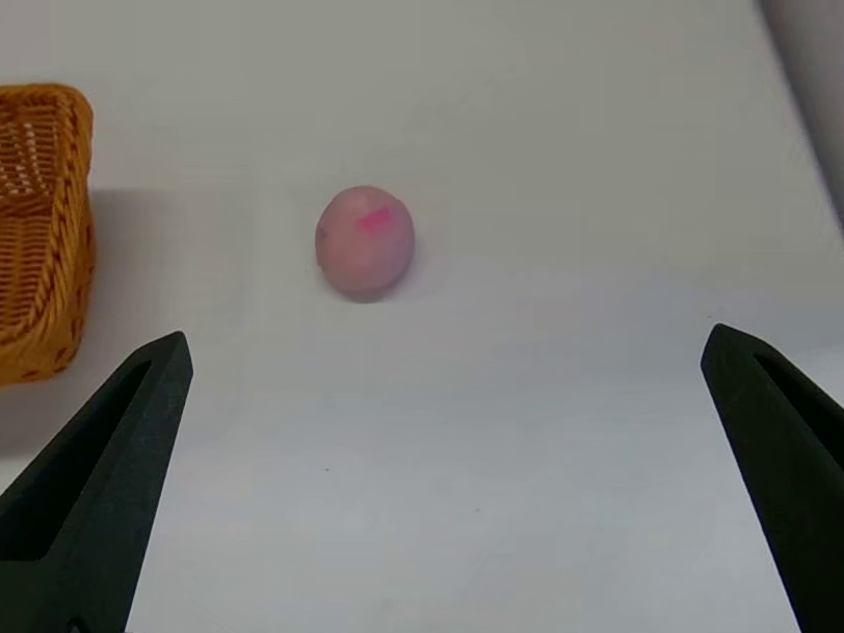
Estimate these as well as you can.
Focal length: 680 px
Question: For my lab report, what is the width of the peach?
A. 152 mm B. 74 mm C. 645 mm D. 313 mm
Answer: B

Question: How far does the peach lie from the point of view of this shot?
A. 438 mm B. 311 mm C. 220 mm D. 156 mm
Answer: A

